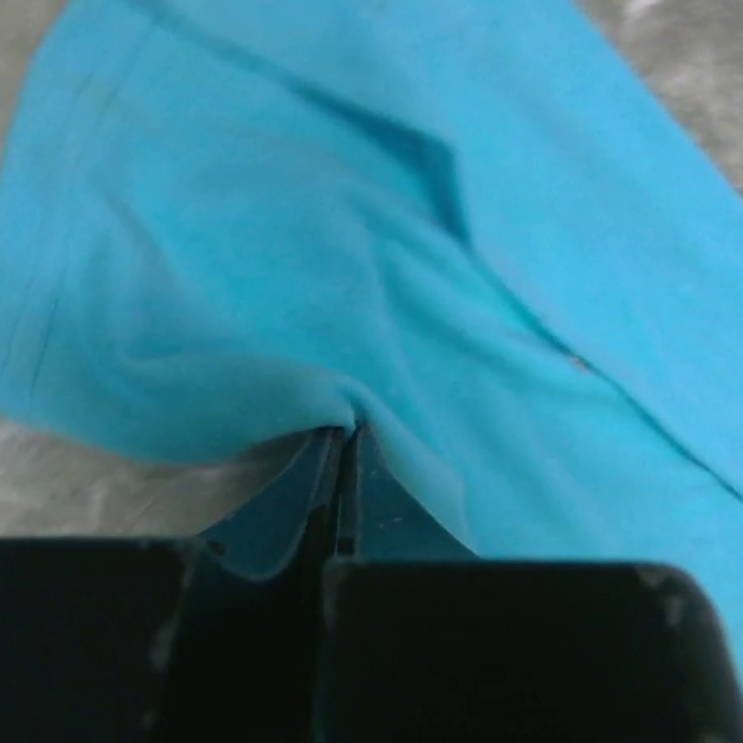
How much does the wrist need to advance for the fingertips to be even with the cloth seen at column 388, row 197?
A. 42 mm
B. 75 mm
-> B. 75 mm
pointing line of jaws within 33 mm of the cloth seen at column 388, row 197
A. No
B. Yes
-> B. Yes
